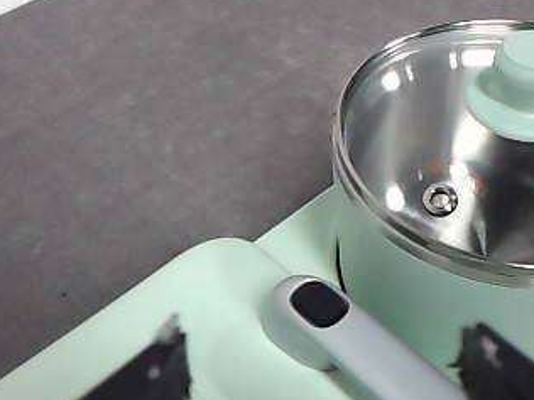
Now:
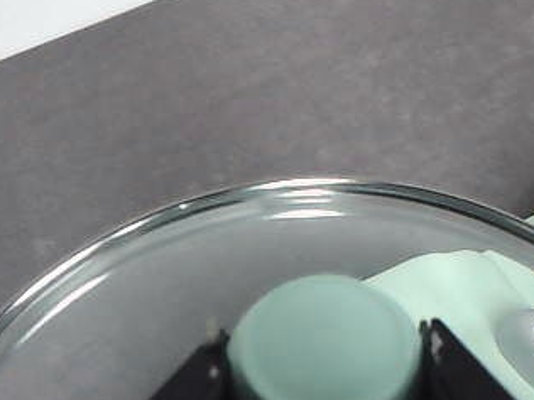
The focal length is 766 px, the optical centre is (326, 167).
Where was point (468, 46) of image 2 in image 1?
[223, 75]
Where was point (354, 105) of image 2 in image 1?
[112, 145]
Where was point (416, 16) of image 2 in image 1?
[168, 53]
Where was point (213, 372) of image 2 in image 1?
on the gripper
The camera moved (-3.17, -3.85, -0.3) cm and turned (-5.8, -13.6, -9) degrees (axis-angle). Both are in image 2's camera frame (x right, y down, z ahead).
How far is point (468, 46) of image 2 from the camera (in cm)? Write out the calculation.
In image 1: (223, 75)
Lens distortion: small
Without the rotation = (223, 75) rotated by (5.8, 13.6, 9) degrees = (427, -6)
Parallax in y = -6 - 46 = -52 px
Pixels from centre = -6 - 167 = -173 px
Depth = (focal length × move down - pixels from centre × move ahead) / parallax = (766 × (-3.85) - (-173) × (-0.3)) / (-52) = (-2949.1 - 51.9) / (-52) = -3001 / (-52) = 57.7 cm
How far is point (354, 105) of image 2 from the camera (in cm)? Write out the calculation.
In image 1: (112, 145)
Lens distortion: small
Without the rotation = (112, 145) rotated by (5.8, 13.6, 9) degrees = (309, 51)
Parallax in y = 51 - 105 = -54 px
Pixels from centre = 51 - 167 = -116 px
Depth = (focal length × move down - pixels from centre × move ahead) / parallax = (766 × (-3.85) - (-116) × (-0.3)) / (-54) = (-2949.1 - 34.8) / (-54) = -2983.9 / (-54) = 55.3 cm
